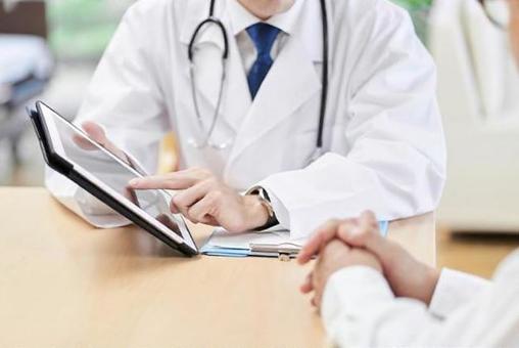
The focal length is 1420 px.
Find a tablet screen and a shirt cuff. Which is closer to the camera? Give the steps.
Tablet screen: at (110, 173), depth ≈ 171.2 cm
Shirt cuff: at (352, 295), depth ≈ 137.4 cm
Comparison: 137.4 < 171.2
Closer to the camera: shirt cuff
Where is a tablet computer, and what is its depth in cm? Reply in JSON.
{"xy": [107, 179], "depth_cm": 167.6}
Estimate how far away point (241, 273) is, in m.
1.603
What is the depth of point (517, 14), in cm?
131.3
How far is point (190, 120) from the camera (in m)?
2.076
